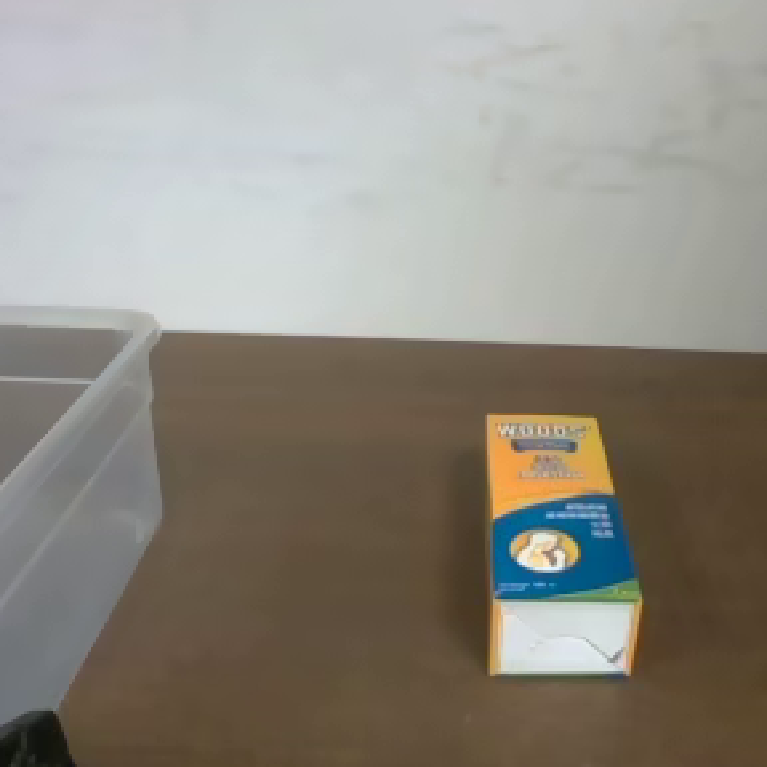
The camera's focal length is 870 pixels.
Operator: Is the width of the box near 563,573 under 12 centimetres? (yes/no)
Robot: Yes.
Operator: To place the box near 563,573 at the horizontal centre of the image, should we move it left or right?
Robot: left
